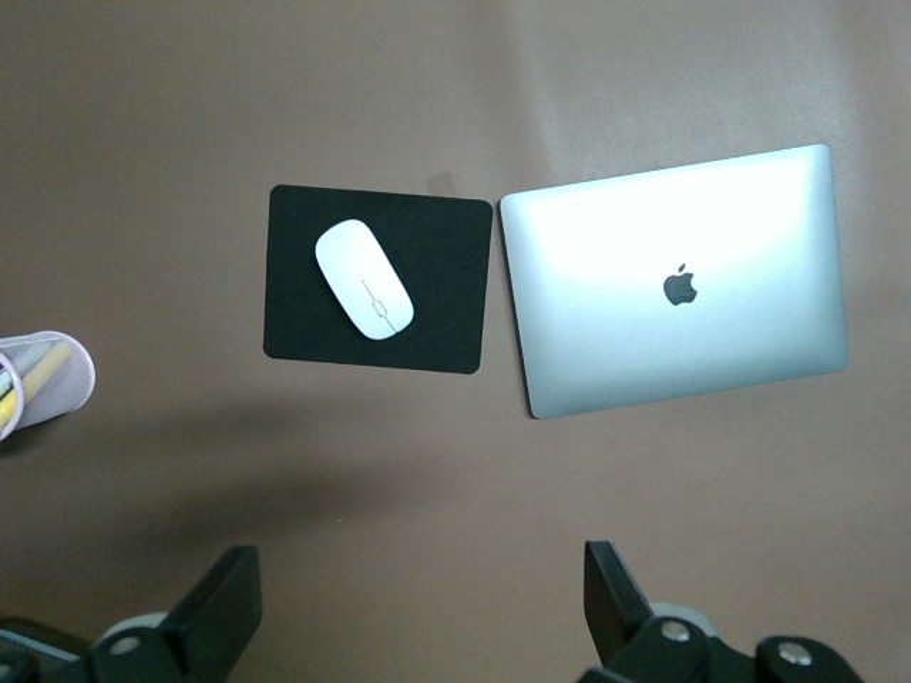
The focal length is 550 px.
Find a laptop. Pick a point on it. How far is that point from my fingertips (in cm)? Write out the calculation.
Where the fingertips would meet: at (425, 556), depth ≈ 16.4 cm
Laptop: at (672, 283), depth ≈ 50.8 cm
Ahead = object depth − fingertip depth = 50.8 − 16.4 = 34.4 cm
Right of the fingertips ≈ 20.6 cm
Down from the fingertips ≈ -12.1 cm
Total distance = √(ahead² + right² + down²) = √(34.4² + 20.6² + (-12.1)²) = 41.9 cm
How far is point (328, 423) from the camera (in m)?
0.534
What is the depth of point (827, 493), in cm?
53.8
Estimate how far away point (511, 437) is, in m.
0.534
